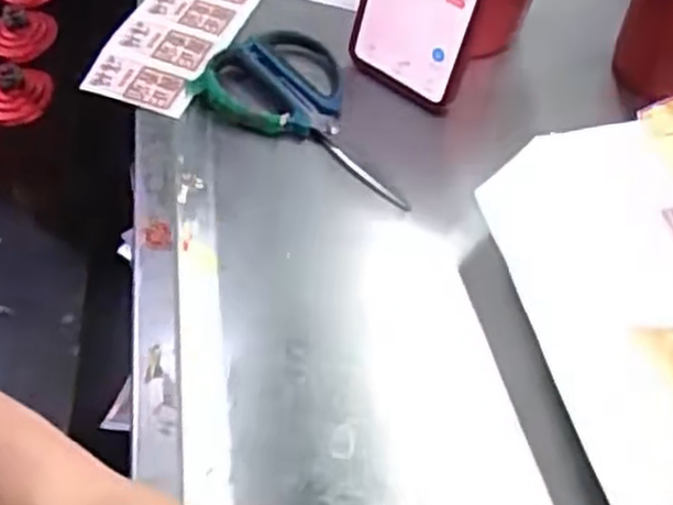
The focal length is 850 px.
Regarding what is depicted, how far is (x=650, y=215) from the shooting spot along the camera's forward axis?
1.533 ft

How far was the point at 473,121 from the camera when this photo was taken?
2.011 ft

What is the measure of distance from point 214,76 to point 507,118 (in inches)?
8.27

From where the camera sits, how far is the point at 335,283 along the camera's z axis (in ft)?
1.439

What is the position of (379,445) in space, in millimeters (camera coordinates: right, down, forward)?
(20, 89, 399)

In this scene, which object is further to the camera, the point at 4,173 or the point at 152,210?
the point at 4,173

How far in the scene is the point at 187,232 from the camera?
1.548ft

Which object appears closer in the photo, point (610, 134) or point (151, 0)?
point (610, 134)

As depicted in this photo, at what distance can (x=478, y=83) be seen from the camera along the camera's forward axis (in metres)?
0.597

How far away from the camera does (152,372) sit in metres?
0.410

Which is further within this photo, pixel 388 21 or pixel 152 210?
pixel 388 21

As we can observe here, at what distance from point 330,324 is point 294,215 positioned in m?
0.079

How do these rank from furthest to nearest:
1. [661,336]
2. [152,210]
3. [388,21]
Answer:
[388,21]
[152,210]
[661,336]

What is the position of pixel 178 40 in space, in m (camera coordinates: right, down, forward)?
(-0.107, -0.143, 0.564)

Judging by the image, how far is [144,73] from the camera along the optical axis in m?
0.539

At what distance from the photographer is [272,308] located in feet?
1.428

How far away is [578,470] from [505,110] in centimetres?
29.6

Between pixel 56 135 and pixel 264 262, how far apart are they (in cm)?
55.1

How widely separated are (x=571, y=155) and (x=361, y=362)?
167 millimetres

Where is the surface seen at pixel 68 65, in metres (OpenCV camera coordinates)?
(-0.292, -0.203, 0.906)

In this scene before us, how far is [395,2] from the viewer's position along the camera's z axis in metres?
0.522

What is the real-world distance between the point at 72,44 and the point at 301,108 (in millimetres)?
485

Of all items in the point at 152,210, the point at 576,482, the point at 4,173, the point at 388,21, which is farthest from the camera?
the point at 4,173
